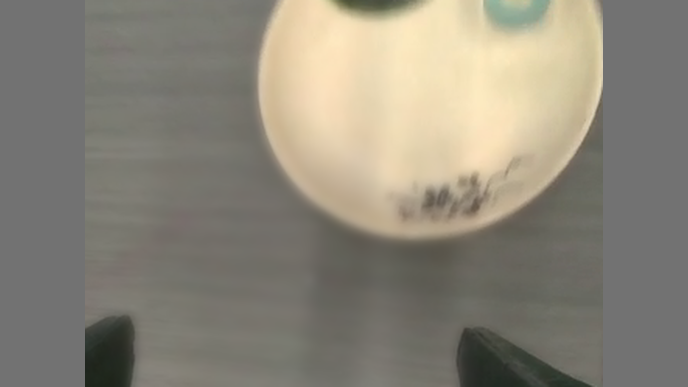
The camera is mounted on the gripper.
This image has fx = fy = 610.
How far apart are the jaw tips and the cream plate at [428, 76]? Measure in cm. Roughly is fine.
Approximately 18 cm

